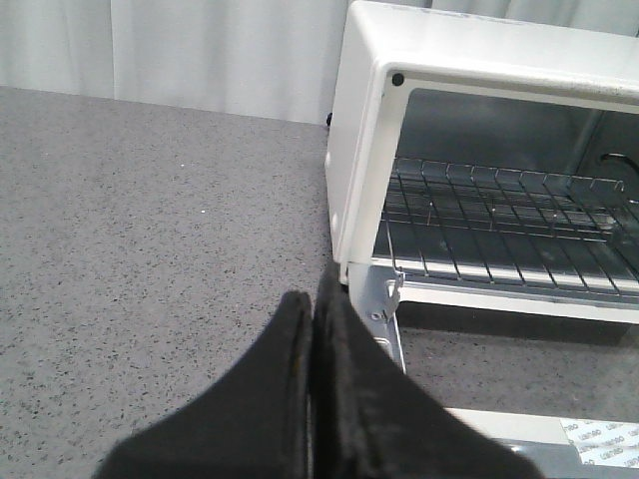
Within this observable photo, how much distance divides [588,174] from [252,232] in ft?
1.232

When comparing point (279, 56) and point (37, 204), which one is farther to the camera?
point (279, 56)

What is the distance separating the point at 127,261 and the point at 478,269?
291 millimetres

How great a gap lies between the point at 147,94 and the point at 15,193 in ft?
0.912

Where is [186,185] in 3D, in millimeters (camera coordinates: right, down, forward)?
(-146, -35, 535)

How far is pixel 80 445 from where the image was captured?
0.277 metres

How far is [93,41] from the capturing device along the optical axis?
0.667 metres

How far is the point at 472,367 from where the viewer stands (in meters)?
0.362

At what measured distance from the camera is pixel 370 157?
12.99 inches

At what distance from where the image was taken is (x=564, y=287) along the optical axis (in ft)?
1.299

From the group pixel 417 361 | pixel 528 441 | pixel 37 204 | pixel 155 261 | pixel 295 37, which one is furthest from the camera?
pixel 295 37

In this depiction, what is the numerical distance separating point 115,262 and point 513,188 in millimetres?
420

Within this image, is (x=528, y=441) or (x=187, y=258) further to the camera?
(x=187, y=258)

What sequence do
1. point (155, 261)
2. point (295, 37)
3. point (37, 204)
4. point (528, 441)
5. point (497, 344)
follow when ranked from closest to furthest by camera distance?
point (528, 441), point (497, 344), point (155, 261), point (37, 204), point (295, 37)

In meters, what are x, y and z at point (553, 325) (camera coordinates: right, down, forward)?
(0.195, 0.091, 0.414)

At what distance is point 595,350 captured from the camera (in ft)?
1.298

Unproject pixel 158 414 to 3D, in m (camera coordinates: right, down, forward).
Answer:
(-0.098, 0.120, 0.299)

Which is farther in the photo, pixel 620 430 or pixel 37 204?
pixel 37 204

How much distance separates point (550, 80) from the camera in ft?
0.977

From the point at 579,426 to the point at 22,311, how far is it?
376mm

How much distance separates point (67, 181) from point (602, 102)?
0.484 m

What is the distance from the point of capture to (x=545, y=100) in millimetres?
313

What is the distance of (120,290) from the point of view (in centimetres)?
38.5
